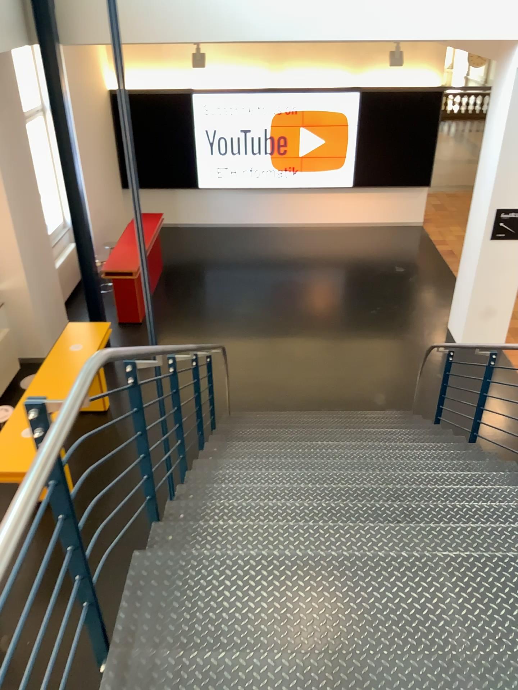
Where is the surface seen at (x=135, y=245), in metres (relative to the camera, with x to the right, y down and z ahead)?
(-0.61, -0.46, 2.85)

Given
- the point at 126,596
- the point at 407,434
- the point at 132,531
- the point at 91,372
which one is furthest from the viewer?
the point at 407,434

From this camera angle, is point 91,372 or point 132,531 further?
point 132,531

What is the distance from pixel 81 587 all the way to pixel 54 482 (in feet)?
1.47

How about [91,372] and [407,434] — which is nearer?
[91,372]

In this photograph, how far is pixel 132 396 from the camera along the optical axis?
8.37ft

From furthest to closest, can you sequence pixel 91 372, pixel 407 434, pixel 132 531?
pixel 407 434
pixel 132 531
pixel 91 372

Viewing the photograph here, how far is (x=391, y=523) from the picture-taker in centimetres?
261

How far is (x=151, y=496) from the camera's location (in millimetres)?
2711

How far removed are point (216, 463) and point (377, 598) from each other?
1.87 m

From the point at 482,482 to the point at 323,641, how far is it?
1828 mm

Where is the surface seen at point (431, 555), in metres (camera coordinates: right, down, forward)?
(0.67, 0.84, 2.24)

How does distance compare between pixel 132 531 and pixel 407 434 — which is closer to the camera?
pixel 132 531

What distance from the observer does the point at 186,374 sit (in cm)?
389

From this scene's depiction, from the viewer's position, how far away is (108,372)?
2389mm

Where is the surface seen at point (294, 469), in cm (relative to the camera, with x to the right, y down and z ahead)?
(22, 81, 357)

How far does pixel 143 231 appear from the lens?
9.44 feet

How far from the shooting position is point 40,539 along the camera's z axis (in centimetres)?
146

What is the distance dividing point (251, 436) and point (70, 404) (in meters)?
3.30

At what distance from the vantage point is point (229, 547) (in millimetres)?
2355

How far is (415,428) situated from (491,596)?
2984 mm

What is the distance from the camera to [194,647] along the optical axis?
185 cm

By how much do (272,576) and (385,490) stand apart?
121cm
